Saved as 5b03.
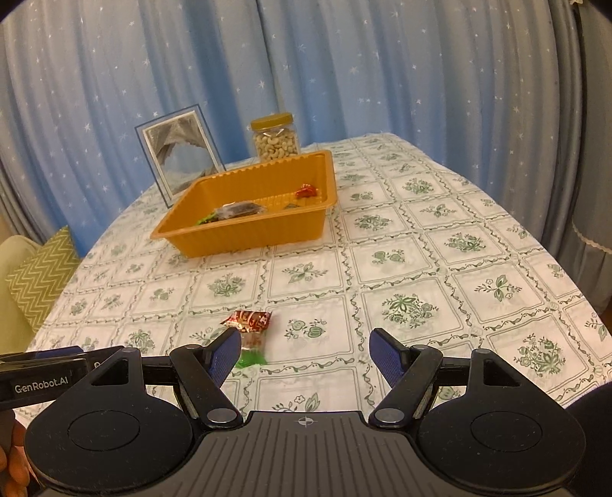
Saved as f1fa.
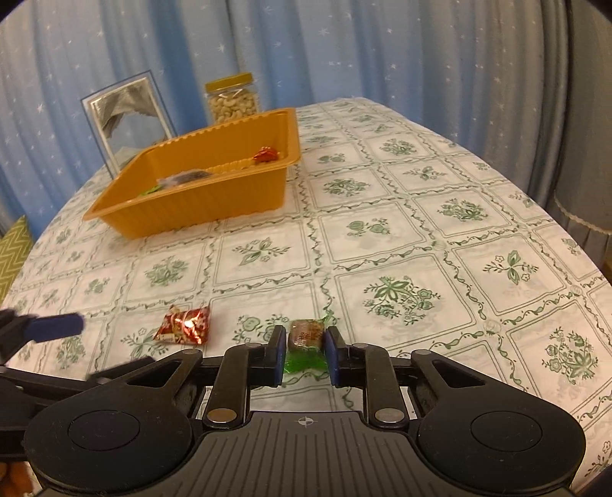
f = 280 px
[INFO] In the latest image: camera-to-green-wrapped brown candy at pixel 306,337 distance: 12.8 cm
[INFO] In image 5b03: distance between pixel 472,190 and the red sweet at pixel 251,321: 40.5 cm
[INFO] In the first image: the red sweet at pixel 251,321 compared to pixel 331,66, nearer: the red sweet at pixel 251,321
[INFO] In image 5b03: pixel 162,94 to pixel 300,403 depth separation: 53.0 cm
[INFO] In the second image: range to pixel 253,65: 64.6 cm
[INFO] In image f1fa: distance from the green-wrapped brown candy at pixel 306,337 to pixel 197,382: 6.0 cm
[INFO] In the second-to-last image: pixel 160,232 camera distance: 38.6 cm
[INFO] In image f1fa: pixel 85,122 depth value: 64.2 cm
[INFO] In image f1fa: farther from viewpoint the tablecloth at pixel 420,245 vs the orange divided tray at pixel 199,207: the orange divided tray
